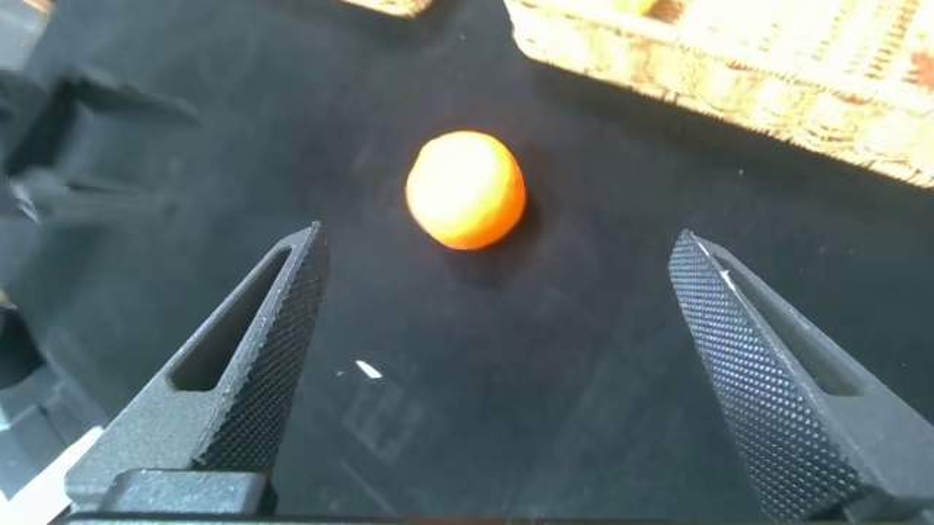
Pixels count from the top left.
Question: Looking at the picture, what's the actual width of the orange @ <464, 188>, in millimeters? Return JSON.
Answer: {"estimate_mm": 76}

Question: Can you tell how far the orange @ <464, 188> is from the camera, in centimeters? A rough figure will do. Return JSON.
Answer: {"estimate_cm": 29}

